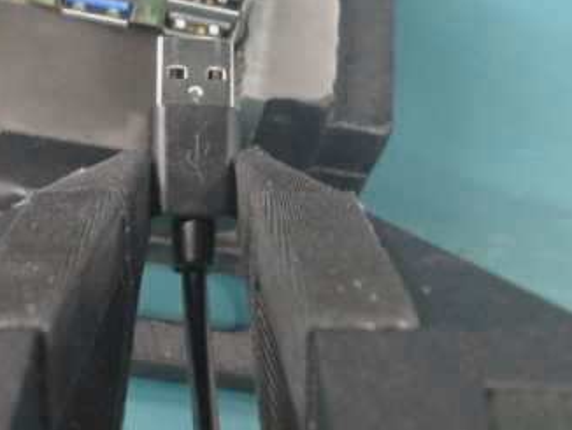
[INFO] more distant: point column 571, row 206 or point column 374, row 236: Point column 571, row 206
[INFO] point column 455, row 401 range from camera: 8.2 cm
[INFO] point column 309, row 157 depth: 22.0 cm
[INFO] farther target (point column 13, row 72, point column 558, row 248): Point column 558, row 248
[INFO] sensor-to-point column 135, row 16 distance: 20.3 cm
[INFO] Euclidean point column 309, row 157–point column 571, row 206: 8.4 cm
